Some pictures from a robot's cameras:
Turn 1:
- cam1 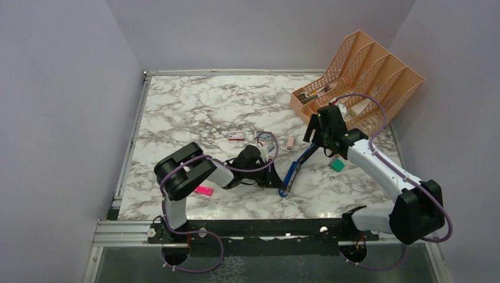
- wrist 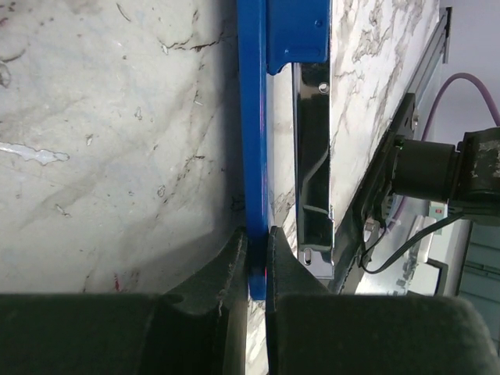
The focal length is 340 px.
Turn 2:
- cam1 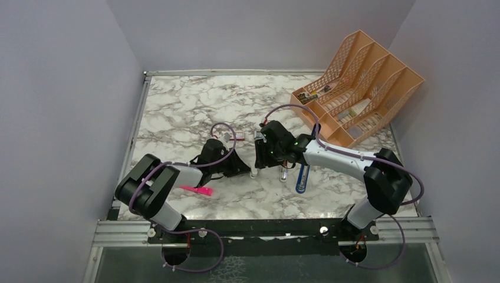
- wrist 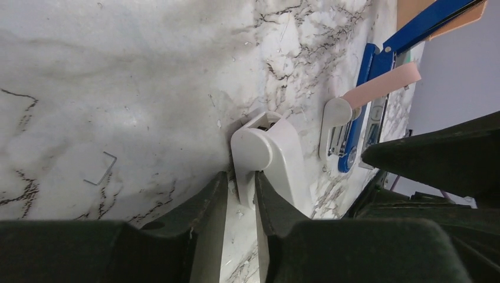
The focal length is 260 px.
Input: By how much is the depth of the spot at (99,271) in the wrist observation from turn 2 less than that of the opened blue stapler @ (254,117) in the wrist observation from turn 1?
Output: 0.087 meters
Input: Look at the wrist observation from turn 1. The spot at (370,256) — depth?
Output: 0.365 meters
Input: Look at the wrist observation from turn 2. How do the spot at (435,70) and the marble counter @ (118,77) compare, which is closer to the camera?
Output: the marble counter @ (118,77)
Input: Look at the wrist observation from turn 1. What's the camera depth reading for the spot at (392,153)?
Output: 0.342 meters
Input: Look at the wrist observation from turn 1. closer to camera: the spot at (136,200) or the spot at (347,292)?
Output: the spot at (136,200)
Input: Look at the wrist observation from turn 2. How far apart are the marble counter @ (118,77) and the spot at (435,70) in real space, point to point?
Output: 0.694 meters
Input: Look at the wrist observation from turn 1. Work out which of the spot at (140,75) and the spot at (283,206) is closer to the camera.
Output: the spot at (140,75)
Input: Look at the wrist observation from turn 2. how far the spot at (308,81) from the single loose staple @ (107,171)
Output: 0.158 meters
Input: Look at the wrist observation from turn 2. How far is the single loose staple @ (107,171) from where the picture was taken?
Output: 0.100 meters
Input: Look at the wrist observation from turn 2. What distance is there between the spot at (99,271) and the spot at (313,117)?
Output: 0.210 meters
